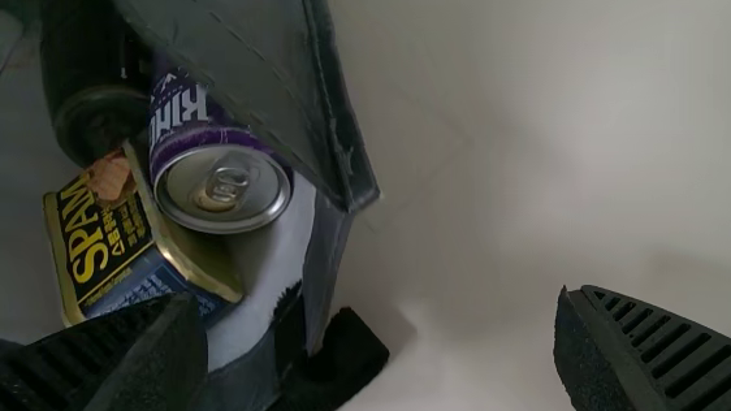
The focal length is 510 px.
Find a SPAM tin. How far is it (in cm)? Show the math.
Position in the image: (120, 254)
Opposite edges: (62, 302), (179, 226)
Size in the image = sqrt((179 - 62)^2 + (302 - 226)^2) = 140 px
Real size ≈ 5.3 cm
Depth = focal length * real size / size in the image = 510 * 5.3 / 140 = 19.3 cm
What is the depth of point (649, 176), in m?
0.172
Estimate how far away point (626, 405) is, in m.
0.079
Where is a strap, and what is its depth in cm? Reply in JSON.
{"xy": [354, 355], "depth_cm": 18.4}
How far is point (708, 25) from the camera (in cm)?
18.1
